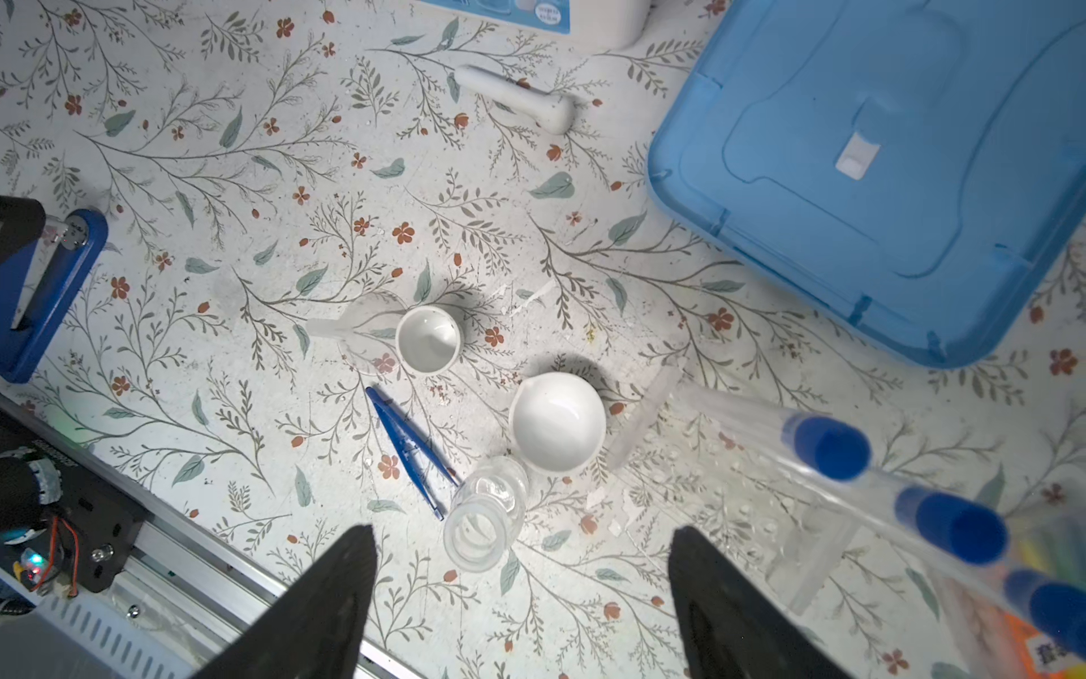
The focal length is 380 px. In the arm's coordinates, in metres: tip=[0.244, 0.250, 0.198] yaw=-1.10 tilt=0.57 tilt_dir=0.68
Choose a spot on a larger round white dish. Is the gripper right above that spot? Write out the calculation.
Larger round white dish: pixel (556, 420)
Spot straight below the gripper: (551, 430)
Error right in the image: about 0.004 m
Error up in the image: about 0.007 m
Image right, in the arm's axes = (cos(yaw), sin(yaw)) = (cos(-1.10), sin(-1.10)) = (0.454, -0.891)
Image up, in the arm's axes = (-sin(yaw), cos(yaw)) = (0.891, 0.454)
Move = error right * image right + error up * image up = 0.004 * (0.454, -0.891) + 0.007 * (0.891, 0.454) = (0.008, 0.000) m
Target = tip + move = (0.244, 0.250) + (0.008, 0.000) = (0.252, 0.250) m
Length of the move = sqrt(0.008^2 + 0.000^2) = 0.008 m
Lined up (within 0.02 m)? 0.008 < 0.02, so yes
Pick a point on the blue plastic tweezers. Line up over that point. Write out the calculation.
Blue plastic tweezers: pixel (400, 442)
Spot straight below the gripper: (551, 430)
Error right in the image: about -0.113 m
Error up in the image: about -0.011 m
Image right, in the arm's axes = (cos(yaw), sin(yaw)) = (cos(-1.10), sin(-1.10)) = (0.454, -0.891)
Image up, in the arm's axes = (-sin(yaw), cos(yaw)) = (0.891, 0.454)
Move = error right * image right + error up * image up = -0.113 * (0.454, -0.891) + (-0.011) * (0.891, 0.454) = (-0.061, 0.096) m
Target = tip + move = (0.244, 0.250) + (-0.061, 0.096) = (0.183, 0.346) m
Length of the move = sqrt((-0.061)^2 + 0.096^2) = 0.114 m
Lined up already (within 0.02 m)? 0.114 >= 0.02, so no
